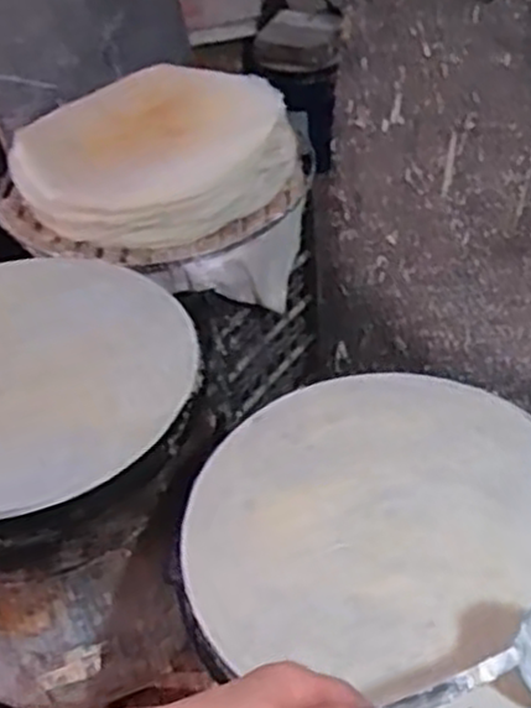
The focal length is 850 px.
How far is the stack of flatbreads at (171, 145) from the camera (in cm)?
123.3
